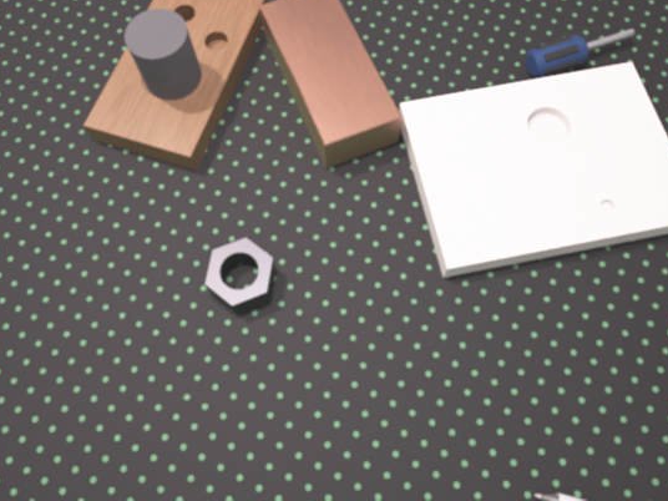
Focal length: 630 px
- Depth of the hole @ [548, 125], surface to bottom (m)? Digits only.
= 0.008
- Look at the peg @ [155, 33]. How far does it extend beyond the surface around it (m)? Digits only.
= 0.048
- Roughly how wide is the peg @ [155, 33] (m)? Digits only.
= 0.040
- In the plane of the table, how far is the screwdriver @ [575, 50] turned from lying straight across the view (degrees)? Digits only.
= 20
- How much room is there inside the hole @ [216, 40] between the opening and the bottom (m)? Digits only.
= 0.009
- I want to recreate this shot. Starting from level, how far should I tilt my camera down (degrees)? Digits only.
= 71
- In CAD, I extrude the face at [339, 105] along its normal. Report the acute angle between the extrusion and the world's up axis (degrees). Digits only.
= 0
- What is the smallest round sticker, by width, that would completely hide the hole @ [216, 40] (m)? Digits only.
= 0.017
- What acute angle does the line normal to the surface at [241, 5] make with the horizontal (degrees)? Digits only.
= 90
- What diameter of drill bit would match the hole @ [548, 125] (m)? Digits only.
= 0.030
